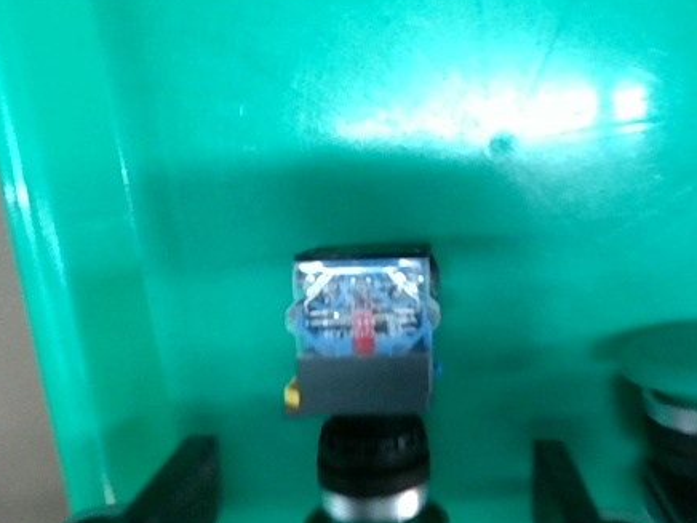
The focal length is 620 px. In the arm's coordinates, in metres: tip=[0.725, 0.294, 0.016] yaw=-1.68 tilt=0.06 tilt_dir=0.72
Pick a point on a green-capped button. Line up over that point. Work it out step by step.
Green-capped button: pixel (362, 381)
Where the gripper would land: (380, 462)
Offset right in the image ~ -0.003 m
Offset up in the image ~ 0.026 m
Image right, in the arm's axes = (cos(yaw), sin(yaw)) = (cos(-1.68), sin(-1.68)) = (-0.109, -0.994)
Image up, in the arm's axes = (-sin(yaw), cos(yaw)) = (0.994, -0.109)
Move = offset right * image right + offset up * image up = -0.003 * (-0.109, -0.994) + 0.026 * (0.994, -0.109) = (0.026, 0.000) m
Target = tip + move = (0.725, 0.294) + (0.026, 0.000) = (0.751, 0.294) m
Length of the move = sqrt(0.026**2 + 0.000**2) = 0.026 m
Already lined up (within 0.02 m)? 0.026 >= 0.02, so no
